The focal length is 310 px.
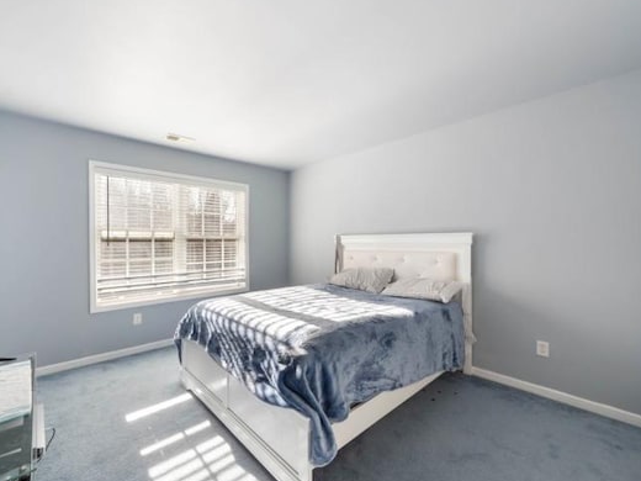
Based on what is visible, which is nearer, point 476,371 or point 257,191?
point 476,371

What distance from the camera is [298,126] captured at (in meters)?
2.99

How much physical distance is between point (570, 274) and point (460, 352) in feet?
3.23

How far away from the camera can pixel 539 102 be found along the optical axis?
2.60m

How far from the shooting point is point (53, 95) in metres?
2.19

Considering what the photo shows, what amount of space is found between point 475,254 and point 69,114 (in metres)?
3.78

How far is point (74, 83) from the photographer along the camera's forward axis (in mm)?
2047

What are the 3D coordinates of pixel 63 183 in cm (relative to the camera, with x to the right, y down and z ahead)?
(-245, -54, 270)

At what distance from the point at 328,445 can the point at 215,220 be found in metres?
3.15

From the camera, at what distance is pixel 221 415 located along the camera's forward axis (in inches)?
76.1

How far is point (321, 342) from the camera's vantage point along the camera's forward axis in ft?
5.06

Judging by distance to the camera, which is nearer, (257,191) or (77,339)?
(77,339)

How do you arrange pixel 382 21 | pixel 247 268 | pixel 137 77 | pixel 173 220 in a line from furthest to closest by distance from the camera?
1. pixel 247 268
2. pixel 173 220
3. pixel 137 77
4. pixel 382 21

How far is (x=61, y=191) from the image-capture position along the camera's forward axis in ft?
8.80

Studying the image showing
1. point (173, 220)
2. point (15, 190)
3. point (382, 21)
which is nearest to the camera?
point (382, 21)

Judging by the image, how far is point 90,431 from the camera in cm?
179

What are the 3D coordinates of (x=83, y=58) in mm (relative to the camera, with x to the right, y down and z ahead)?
(-1469, -1117, 1788)

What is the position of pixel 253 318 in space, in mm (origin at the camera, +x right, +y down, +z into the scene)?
(-437, 500, 1894)

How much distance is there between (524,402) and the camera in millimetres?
2420

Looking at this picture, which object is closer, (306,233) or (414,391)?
(414,391)

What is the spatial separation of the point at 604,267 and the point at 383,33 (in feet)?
7.16

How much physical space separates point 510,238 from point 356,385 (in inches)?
75.7

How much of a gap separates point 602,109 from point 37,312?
189 inches
